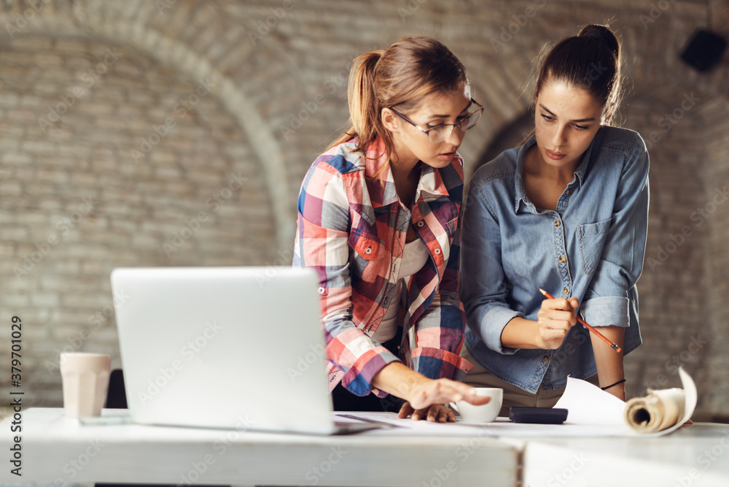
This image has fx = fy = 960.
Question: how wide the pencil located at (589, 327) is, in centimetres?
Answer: 0.6 centimetres

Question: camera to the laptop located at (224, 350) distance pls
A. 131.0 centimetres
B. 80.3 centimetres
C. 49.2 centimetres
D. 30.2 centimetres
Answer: A.

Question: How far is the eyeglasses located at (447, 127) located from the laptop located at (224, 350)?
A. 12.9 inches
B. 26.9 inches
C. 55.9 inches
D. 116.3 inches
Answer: B.

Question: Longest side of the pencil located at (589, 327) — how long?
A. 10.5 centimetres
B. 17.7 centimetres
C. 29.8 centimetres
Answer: B.

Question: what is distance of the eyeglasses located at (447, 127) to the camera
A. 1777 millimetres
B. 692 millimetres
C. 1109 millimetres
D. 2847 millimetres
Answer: A.

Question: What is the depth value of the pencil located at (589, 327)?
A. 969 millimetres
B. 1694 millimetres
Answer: B.

